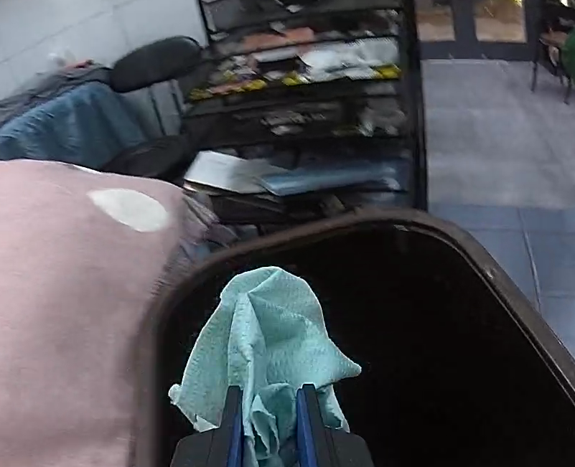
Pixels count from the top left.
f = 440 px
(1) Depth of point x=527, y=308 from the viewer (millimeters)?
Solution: 204 mm.
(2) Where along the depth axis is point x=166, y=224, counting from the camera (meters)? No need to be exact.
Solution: 0.36 m.
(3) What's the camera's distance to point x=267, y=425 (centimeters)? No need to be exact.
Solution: 11 cm.
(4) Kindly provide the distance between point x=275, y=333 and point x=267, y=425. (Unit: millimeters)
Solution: 30 mm.
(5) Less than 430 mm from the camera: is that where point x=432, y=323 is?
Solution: Yes.
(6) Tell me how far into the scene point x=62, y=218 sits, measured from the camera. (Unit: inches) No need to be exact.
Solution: 11 in.
